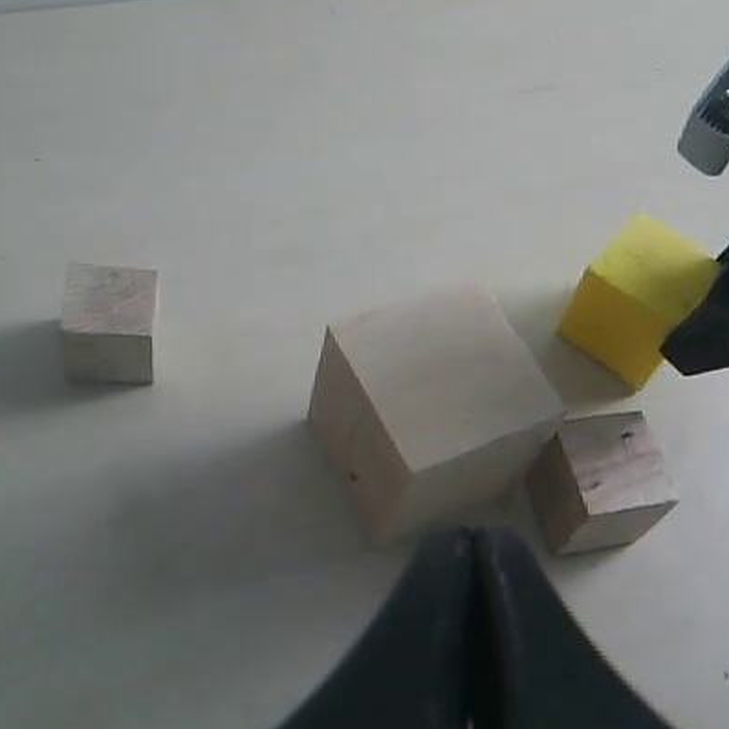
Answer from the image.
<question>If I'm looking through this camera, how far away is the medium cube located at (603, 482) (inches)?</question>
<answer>About 16.3 in.</answer>
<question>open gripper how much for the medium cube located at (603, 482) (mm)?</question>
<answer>About 68 mm.</answer>
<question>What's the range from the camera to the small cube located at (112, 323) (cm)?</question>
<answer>About 40.4 cm.</answer>
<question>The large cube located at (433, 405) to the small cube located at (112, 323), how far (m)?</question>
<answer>About 0.151 m.</answer>
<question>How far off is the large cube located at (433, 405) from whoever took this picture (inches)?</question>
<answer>About 14.8 in.</answer>
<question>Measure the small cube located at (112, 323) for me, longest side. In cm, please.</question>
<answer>About 5.5 cm.</answer>
